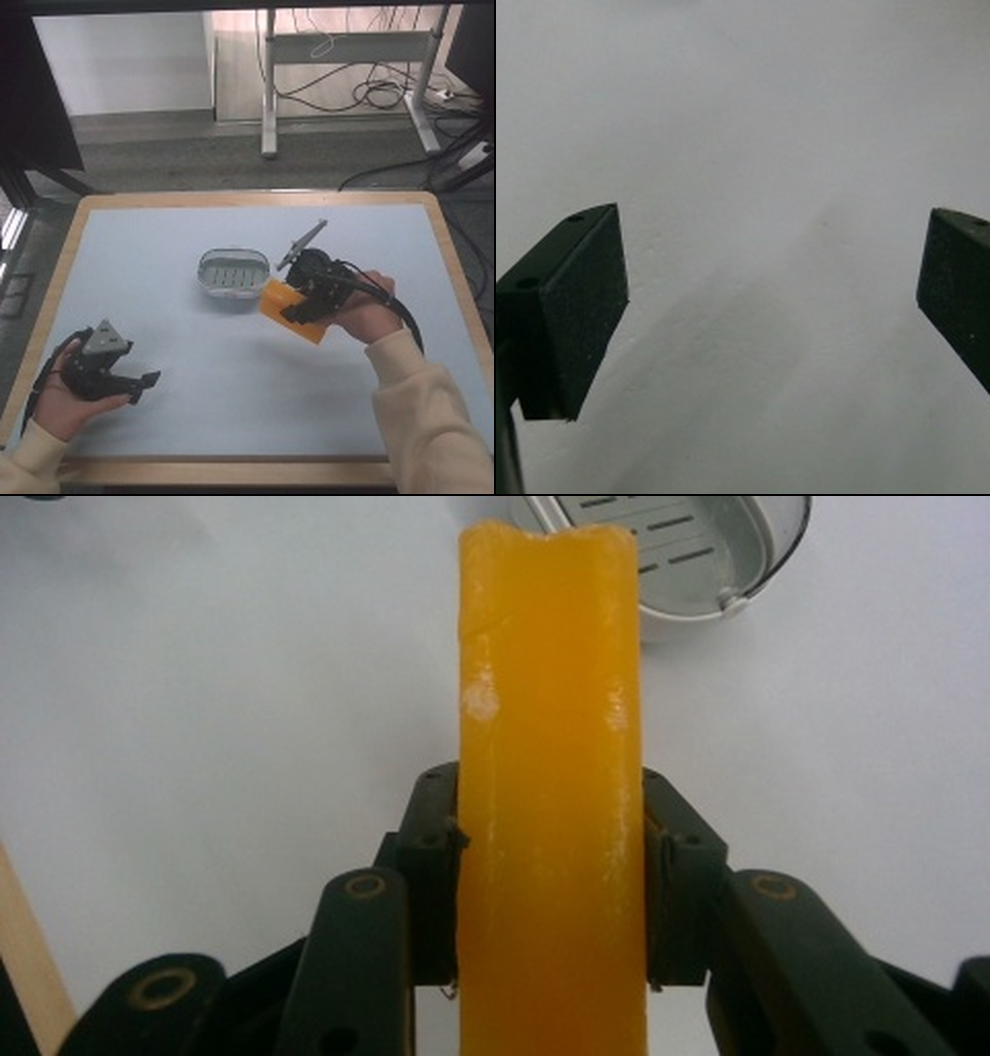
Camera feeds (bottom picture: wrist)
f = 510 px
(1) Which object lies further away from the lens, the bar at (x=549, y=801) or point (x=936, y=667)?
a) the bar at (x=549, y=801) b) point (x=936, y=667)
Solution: b
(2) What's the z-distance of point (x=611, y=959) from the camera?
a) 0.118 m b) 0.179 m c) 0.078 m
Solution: c
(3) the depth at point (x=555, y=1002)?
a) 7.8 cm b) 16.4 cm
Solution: a
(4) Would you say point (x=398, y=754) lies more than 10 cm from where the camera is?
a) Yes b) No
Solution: a
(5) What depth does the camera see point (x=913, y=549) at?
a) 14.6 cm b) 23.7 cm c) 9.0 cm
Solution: b
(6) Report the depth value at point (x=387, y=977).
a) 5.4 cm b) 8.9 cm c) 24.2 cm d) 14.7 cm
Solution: a
